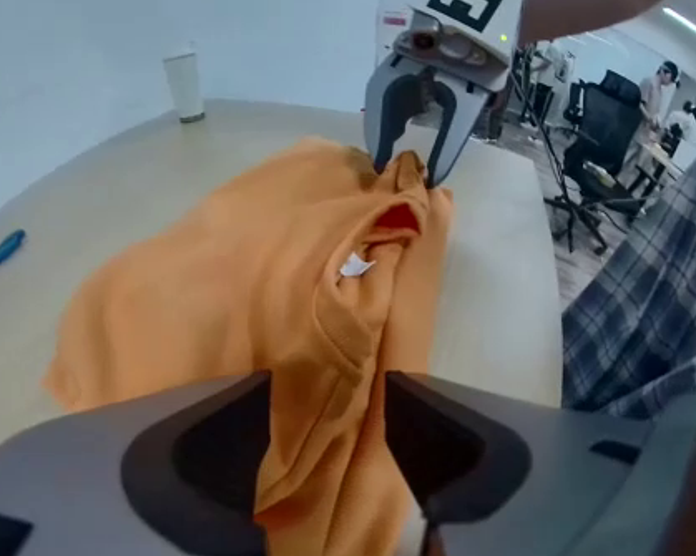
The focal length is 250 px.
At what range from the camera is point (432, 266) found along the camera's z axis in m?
0.195

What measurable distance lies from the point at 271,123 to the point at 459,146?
443 mm

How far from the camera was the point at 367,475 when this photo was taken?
120 mm

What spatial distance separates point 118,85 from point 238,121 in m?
0.416

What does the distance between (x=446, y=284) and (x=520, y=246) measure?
0.371 feet

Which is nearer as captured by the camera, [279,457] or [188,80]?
[279,457]

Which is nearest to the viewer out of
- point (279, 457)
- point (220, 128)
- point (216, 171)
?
point (279, 457)

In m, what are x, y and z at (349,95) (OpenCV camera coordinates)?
(0.032, -1.265, 1.485)

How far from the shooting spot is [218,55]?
2.029 ft

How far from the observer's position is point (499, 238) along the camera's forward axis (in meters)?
0.244

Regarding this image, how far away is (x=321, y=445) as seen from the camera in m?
0.117

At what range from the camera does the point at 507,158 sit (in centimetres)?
40.3

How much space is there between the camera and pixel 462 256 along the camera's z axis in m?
0.224

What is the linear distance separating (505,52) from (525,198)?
8.86 inches

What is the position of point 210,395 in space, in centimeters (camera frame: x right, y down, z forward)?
(-4.2, 3.8, 6.9)

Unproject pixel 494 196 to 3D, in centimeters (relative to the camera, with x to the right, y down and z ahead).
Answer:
(19.6, -10.4, 30.1)

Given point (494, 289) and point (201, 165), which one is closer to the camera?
point (494, 289)

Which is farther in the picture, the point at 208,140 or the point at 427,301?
the point at 208,140

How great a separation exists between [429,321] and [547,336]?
103mm

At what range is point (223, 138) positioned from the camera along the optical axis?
410mm

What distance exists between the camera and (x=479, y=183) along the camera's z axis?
321mm

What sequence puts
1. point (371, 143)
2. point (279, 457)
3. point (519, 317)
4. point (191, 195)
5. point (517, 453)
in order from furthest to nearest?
point (191, 195) > point (371, 143) > point (519, 317) > point (279, 457) > point (517, 453)
